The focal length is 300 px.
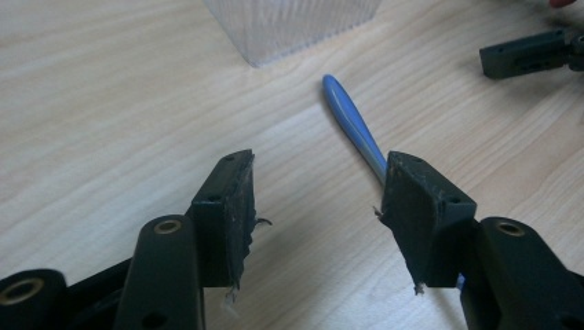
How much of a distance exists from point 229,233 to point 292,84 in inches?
4.90

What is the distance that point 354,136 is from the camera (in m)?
0.164

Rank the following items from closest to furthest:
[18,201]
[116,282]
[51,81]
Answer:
[116,282], [18,201], [51,81]

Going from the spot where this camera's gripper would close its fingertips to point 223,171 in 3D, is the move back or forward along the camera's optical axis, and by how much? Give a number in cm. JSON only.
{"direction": "back", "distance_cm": 2.2}

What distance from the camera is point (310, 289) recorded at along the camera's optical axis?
13.8cm

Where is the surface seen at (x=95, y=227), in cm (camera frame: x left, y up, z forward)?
(9.0, -2.9, 13.7)

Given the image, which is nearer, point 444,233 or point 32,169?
point 444,233

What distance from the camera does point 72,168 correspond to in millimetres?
145

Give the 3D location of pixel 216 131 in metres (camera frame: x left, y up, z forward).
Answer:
(0.041, 0.018, 0.162)

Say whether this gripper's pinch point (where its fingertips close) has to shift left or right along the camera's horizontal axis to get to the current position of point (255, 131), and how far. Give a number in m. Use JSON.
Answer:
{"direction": "left", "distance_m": 0.030}

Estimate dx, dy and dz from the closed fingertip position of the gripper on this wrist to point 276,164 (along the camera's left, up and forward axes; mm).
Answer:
(18, 2, 47)

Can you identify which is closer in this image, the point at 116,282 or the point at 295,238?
the point at 116,282

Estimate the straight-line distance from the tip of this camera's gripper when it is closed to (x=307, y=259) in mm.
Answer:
53

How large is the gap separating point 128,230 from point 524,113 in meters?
0.243

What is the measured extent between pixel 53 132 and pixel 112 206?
2.07 inches

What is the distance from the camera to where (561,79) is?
0.209 m

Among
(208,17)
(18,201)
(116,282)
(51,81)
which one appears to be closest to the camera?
(116,282)

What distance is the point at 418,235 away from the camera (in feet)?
0.267

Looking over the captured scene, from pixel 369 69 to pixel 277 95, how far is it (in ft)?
0.210

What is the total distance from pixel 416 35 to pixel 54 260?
0.247 meters

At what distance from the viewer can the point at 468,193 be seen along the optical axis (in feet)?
0.546

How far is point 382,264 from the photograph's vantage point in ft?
0.478

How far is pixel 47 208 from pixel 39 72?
0.080 metres

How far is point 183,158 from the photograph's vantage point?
15.4 centimetres

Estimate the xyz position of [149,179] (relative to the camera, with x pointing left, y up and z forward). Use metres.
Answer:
(0.071, -0.007, 0.148)

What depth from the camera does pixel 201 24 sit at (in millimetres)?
189

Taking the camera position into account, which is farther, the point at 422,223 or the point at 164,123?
the point at 164,123
